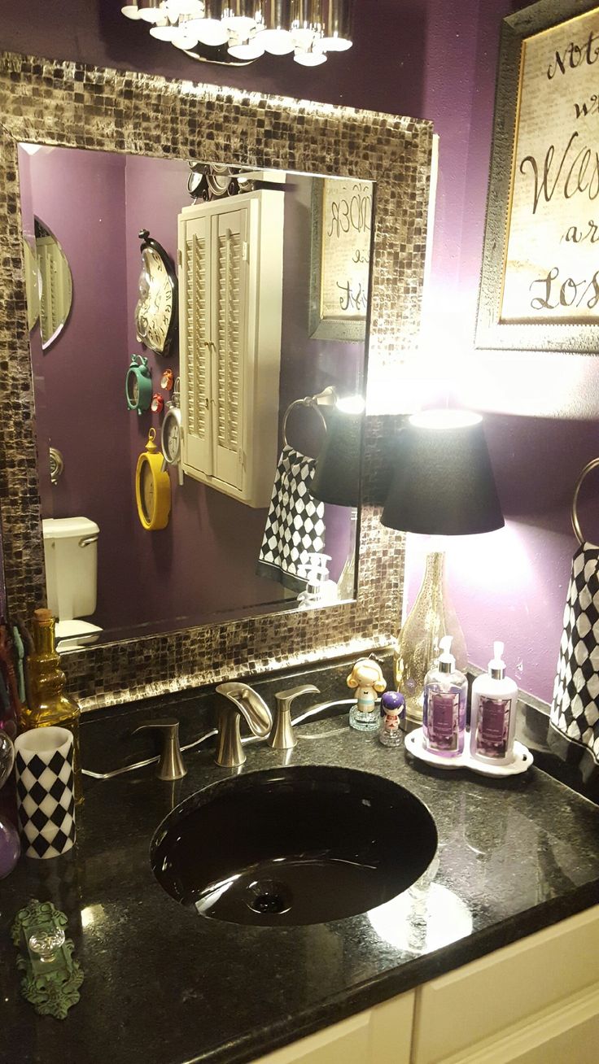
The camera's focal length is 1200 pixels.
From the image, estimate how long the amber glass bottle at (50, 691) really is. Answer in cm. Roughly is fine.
It measures roughly 25 cm.
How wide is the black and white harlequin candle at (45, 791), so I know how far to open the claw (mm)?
Roughly 68 mm.
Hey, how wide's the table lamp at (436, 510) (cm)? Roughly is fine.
I'd say 17 cm.
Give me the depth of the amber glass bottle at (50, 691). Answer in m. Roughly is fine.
The amber glass bottle at (50, 691) sits about 1.55 m away.
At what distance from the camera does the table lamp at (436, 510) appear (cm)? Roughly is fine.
About 168 cm.
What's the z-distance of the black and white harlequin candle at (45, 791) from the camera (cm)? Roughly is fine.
Roughly 148 cm from the viewpoint.
